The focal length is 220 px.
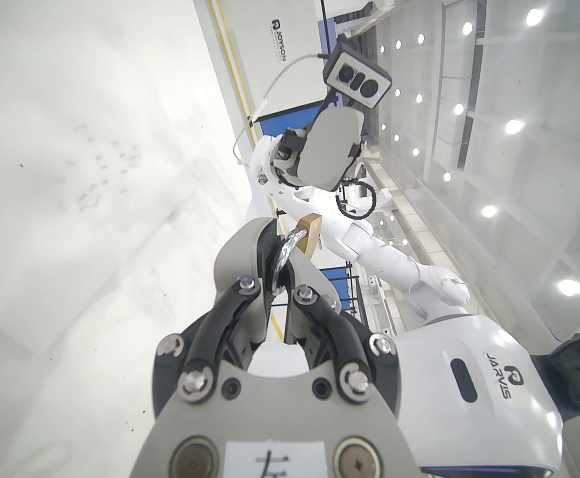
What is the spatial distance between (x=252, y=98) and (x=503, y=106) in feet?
12.402

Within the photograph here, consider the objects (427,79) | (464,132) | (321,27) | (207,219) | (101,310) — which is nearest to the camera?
(101,310)

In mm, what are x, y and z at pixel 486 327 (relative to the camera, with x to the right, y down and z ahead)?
(384, 167, 382)

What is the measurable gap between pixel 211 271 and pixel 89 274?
0.746 feet

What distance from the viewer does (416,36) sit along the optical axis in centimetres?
424.5

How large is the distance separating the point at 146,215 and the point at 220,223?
206 mm

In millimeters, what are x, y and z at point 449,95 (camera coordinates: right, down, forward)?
(3195, -2736, 3905)

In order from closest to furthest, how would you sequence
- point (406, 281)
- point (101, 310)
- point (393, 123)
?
point (101, 310), point (406, 281), point (393, 123)

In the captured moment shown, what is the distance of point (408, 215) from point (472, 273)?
1999 millimetres

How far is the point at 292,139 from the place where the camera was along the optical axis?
0.615 ft

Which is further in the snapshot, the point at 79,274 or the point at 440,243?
the point at 440,243

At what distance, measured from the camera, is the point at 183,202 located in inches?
13.42

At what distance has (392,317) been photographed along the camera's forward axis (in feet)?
16.186

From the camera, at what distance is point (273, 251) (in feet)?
0.387

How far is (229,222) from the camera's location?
0.508m

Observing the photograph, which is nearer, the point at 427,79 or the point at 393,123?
the point at 427,79

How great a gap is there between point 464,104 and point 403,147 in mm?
2132

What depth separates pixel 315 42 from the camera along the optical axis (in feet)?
6.745

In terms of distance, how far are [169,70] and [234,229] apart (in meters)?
0.327

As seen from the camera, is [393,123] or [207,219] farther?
[393,123]

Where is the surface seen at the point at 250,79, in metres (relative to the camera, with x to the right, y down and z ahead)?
(-0.353, -1.775, 2.366)

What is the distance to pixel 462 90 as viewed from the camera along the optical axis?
3595 millimetres

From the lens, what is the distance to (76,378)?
0.556 feet
